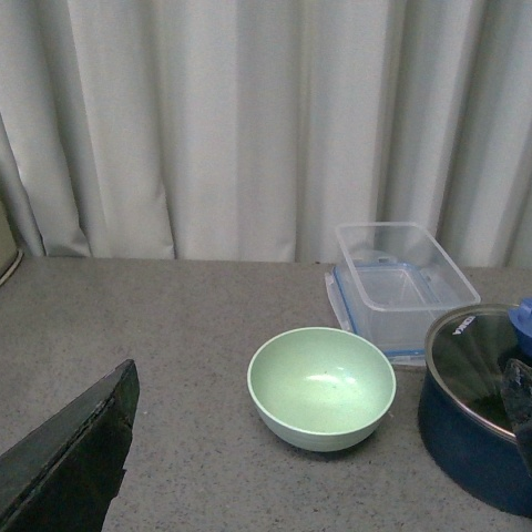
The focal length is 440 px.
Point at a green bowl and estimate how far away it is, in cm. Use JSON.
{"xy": [320, 381], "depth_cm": 45.6}
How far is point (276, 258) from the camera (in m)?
0.703
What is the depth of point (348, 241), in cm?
67.8
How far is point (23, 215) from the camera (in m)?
0.667
